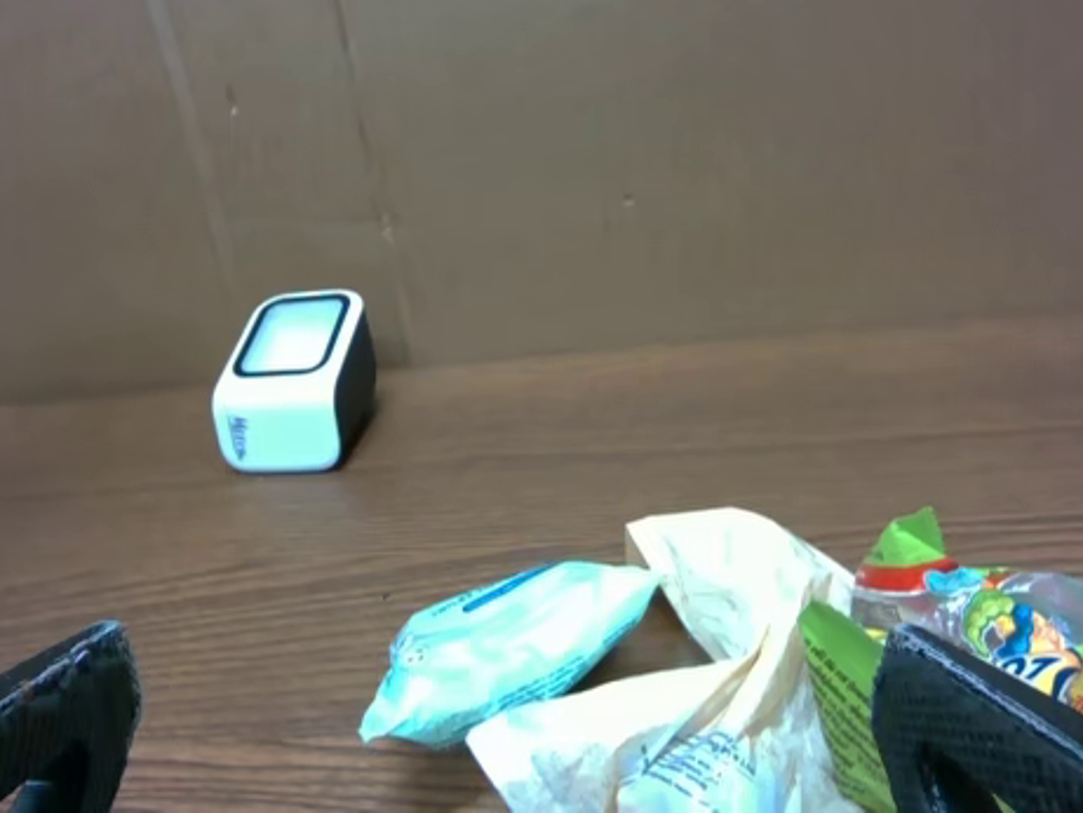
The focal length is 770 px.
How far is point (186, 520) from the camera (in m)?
0.488
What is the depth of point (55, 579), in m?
0.449
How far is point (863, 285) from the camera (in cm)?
58.9
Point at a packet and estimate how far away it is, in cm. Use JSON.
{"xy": [494, 649], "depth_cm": 28.5}
